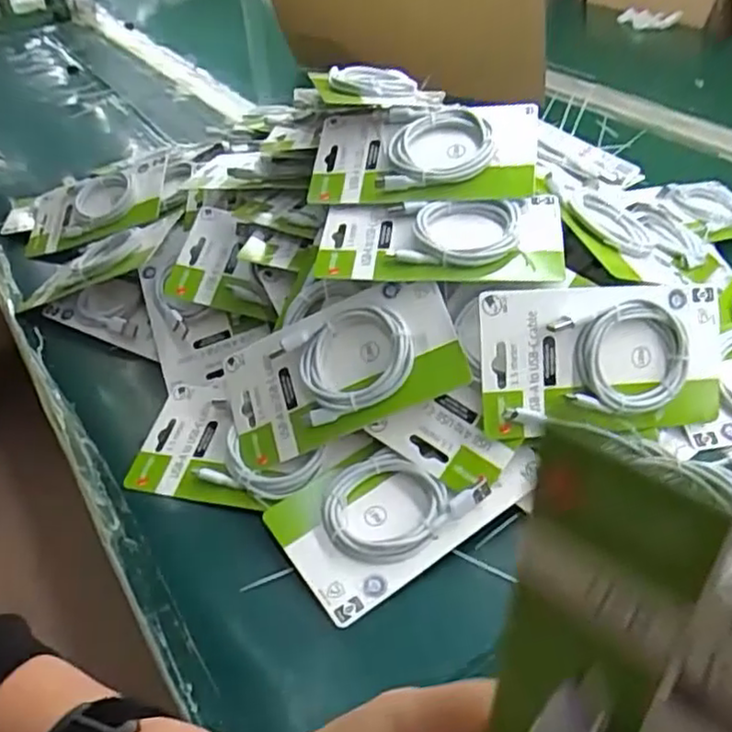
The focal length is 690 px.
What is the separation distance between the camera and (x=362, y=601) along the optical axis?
1.415 feet

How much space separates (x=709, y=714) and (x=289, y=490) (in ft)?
1.25

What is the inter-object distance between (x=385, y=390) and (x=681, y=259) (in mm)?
286

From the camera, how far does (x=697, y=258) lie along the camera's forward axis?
1.940 feet

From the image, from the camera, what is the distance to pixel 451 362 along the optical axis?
48.0 cm

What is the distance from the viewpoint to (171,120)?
1.16m

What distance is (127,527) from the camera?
0.49m

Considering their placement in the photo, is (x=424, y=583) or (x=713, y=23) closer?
(x=424, y=583)

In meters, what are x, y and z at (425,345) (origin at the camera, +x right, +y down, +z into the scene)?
(0.041, -0.014, 0.484)

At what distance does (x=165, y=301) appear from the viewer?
622mm

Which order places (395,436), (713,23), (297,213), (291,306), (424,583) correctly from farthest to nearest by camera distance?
(713,23)
(297,213)
(291,306)
(395,436)
(424,583)

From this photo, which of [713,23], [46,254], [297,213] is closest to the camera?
[297,213]

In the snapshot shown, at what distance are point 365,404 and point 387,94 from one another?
271 mm

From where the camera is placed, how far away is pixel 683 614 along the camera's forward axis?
116 millimetres

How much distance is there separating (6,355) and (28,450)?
269 millimetres

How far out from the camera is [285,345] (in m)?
0.51

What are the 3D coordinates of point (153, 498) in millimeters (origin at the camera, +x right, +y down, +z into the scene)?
(-156, 97, 508)

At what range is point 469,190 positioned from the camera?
0.53 metres

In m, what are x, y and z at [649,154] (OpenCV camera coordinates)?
(0.358, -0.268, 0.875)

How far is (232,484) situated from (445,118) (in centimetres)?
33.2

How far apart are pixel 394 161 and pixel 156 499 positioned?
1.034ft

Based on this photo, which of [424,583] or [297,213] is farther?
[297,213]

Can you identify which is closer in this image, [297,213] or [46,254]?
[297,213]
